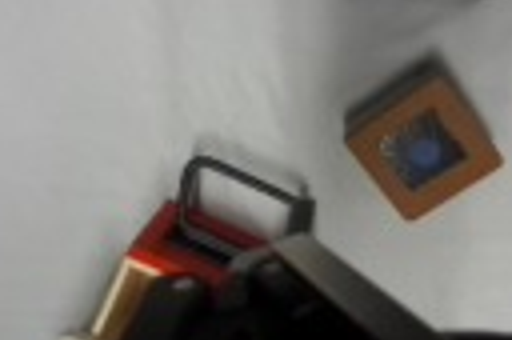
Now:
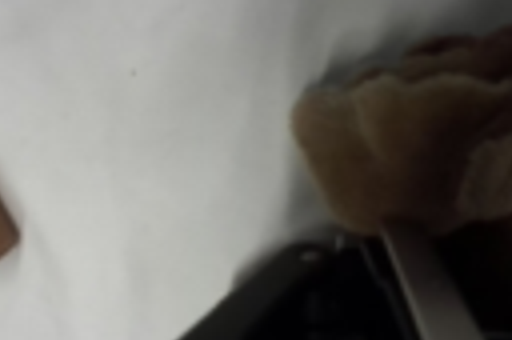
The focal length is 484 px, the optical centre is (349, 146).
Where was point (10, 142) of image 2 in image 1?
[488, 98]
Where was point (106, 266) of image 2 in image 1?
out of view
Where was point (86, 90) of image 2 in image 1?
out of view
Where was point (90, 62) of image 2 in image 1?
out of view
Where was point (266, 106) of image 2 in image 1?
out of view
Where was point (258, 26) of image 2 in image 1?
out of view
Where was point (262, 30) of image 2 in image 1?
out of view
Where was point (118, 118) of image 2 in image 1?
out of view
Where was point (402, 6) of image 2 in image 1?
out of view
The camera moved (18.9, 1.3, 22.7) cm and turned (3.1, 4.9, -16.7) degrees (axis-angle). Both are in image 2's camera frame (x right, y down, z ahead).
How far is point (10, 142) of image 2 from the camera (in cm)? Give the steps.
Same point in image 1: (488, 98)
Lens distortion: small
Corrected for the turn = (488, 98) rotated by (-3.1, -4.9, 16.7) degrees = (448, 160)
Disparity in x = 448 - 10 = 438 px
Pixels from centre = 448 - 349 = 99 px
Depth = (focal length * move right - pixels from centre * move ahead) / disparity = (484 * 18.9 - 99 * 22.7) / 438 = (9147.6 - 2247.3) / 438 = 6900.3 / 438 = 15.8 cm
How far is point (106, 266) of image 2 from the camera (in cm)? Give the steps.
Same point in image 1: out of view, so can't triangulate
Depth by eye ≈ 16.8 cm
